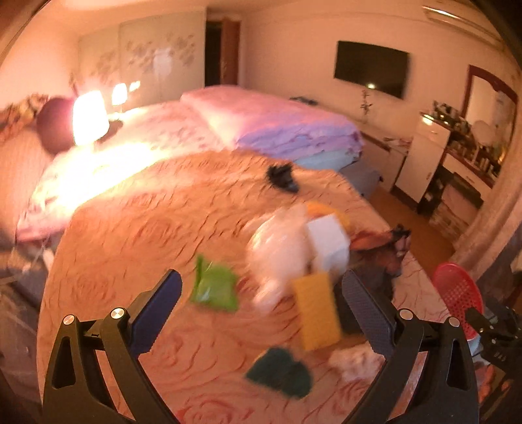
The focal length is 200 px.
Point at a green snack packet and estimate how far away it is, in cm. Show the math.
Pixel: (214, 284)
Endpoints: (195, 279), (235, 286)
Span in pixels = √((235 - 195)² + (286 - 279)²) = 41 px
Physical span ≈ 4.4 cm
Distance = focal length · physical span / span in pixels = 200 · 4.4 / 41 = 21.5 cm
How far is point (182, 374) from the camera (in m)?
0.139
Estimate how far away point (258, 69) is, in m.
3.165
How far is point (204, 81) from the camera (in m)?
2.945
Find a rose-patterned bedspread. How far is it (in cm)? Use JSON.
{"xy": [185, 206], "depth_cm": 32.0}
